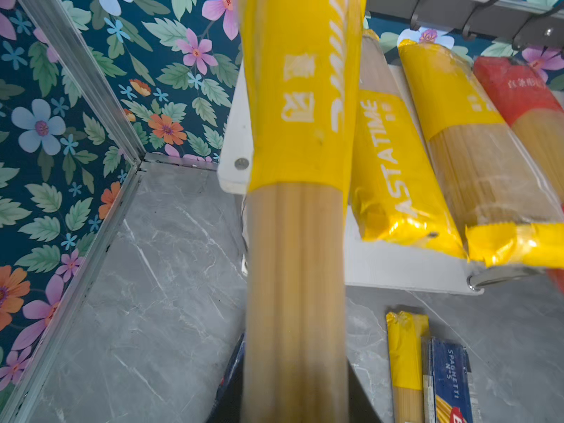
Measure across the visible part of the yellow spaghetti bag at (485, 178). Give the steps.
True size ≈ 26.8 cm
Edge pixels: (407, 41), (536, 266)
Apparent size = √((536 − 407)² + (266 − 41)²) = 259 px
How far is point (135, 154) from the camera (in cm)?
63.2
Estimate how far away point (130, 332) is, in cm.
44.2
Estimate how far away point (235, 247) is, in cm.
54.0
